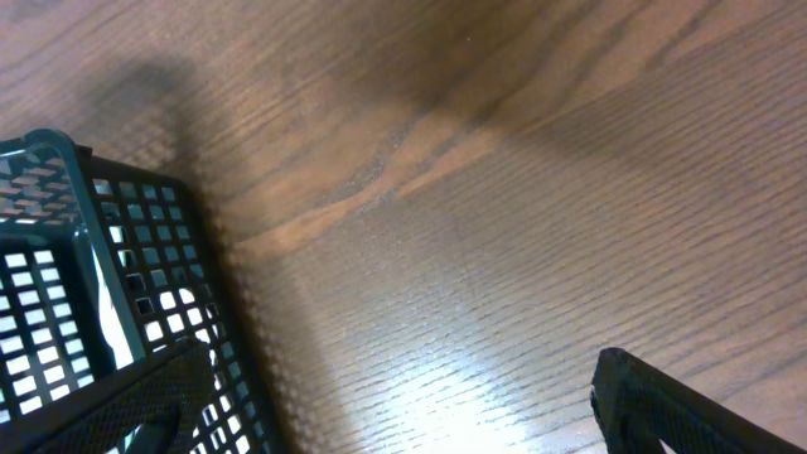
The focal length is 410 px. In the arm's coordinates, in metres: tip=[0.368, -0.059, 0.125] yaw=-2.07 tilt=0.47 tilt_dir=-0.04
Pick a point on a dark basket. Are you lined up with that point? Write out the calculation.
Dark basket: at (114, 289)
Spot straight below the gripper: (454, 286)
Error right in the picture ≈ -0.137 m
Error up in the picture ≈ 0.006 m
Picture right, in the arm's axes = (cos(yaw), sin(yaw)) = (cos(-2.07), sin(-2.07)) = (-0.479, -0.878)
Picture up, in the arm's axes = (-sin(yaw), cos(yaw)) = (0.878, -0.479)
Move = error right * picture right + error up * picture up = -0.137 * (-0.479, -0.878) + 0.006 * (0.878, -0.479) = (0.071, 0.117) m
Target = tip + move = (0.368, -0.059) + (0.071, 0.117) = (0.439, 0.058) m
Distance to move = sqrt(0.071^2 + 0.117^2) = 0.137 m
Lined up (within 0.02 m)? 0.137 >= 0.02, so no
